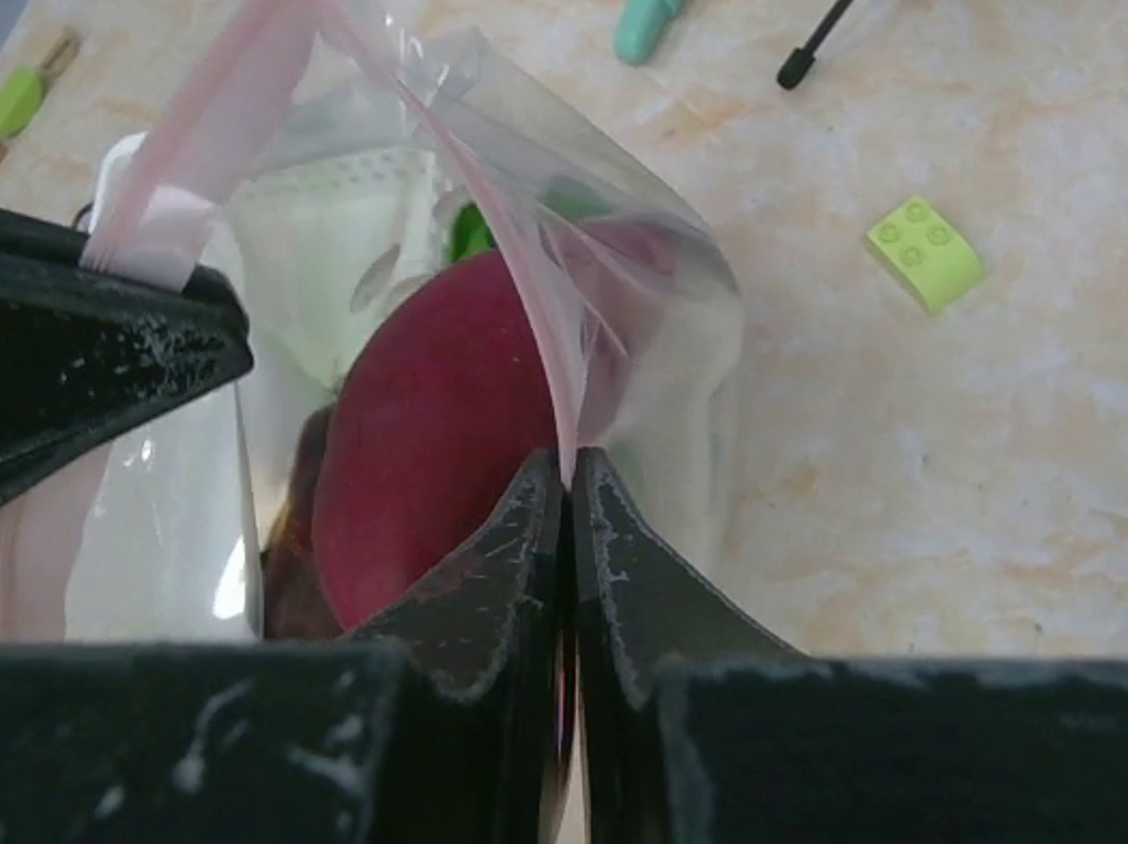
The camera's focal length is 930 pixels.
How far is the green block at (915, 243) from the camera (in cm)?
43.5
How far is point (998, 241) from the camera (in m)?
0.448
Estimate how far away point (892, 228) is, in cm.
44.4
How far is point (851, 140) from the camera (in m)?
0.487
